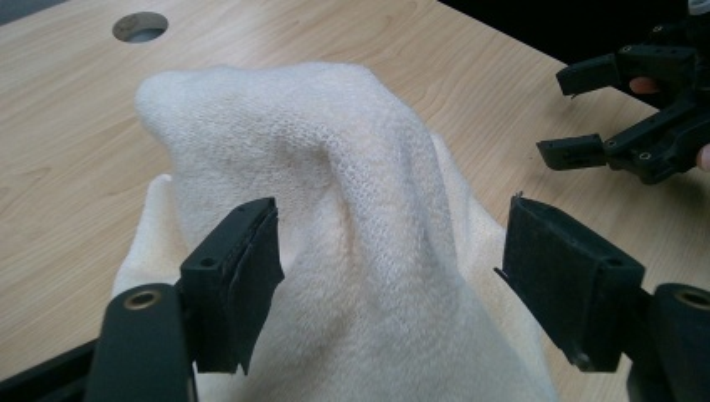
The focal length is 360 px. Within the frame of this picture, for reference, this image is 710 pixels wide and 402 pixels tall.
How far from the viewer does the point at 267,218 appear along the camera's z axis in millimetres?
92

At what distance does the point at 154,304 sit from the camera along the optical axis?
6.4 cm

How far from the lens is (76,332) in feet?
0.649

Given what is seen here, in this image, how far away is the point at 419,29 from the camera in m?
0.364

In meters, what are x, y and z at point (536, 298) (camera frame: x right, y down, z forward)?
(0.044, 0.024, 0.087)

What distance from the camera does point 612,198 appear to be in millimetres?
266

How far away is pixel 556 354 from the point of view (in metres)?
0.202

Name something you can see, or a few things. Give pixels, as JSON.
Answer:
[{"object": "towel", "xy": [360, 208]}]

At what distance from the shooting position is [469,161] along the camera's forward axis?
0.277 metres

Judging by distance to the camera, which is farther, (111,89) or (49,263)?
(111,89)

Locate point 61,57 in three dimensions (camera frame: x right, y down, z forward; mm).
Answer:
(-256, -125, 313)

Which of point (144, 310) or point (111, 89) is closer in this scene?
point (144, 310)

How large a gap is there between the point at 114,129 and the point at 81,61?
3.75 inches

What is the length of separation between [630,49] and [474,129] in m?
0.123

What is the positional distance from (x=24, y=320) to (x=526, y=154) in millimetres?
344

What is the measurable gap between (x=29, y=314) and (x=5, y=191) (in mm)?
95

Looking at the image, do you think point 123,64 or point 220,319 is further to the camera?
point 123,64

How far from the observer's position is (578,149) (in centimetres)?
23.8
